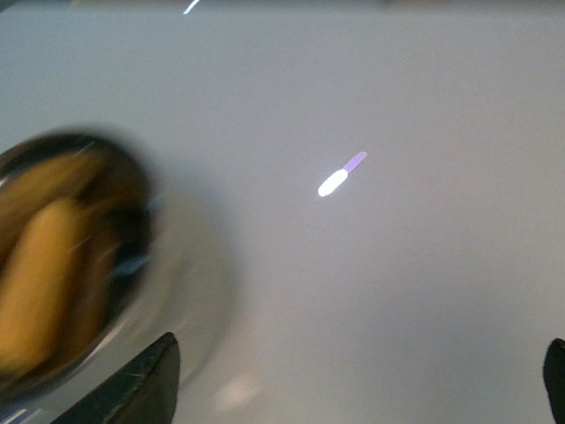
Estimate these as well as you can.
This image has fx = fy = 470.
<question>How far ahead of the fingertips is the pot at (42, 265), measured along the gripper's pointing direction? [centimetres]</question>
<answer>23.7 cm forward.</answer>
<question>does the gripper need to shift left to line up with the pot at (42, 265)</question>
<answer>Yes.</answer>
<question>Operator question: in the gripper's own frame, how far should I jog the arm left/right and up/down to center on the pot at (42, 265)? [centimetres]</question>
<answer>23.4 cm left / 12.8 cm down.</answer>
